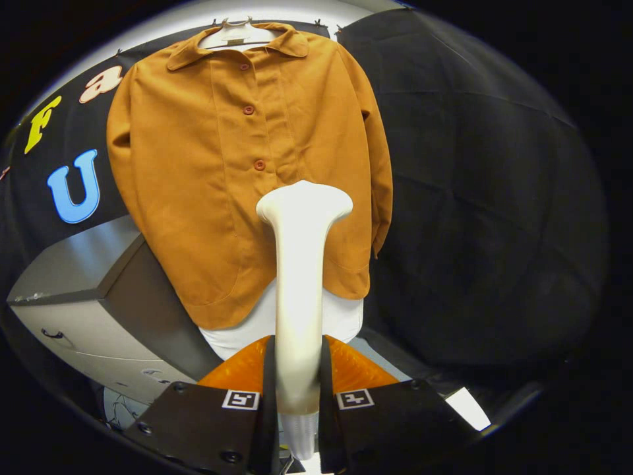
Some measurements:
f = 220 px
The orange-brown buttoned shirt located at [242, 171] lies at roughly 0.26 m from the camera.
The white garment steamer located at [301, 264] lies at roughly 0.14 m from the camera.
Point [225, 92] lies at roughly 0.21 m from the camera.
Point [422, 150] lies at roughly 0.58 m from the camera.
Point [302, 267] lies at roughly 0.13 m from the camera.
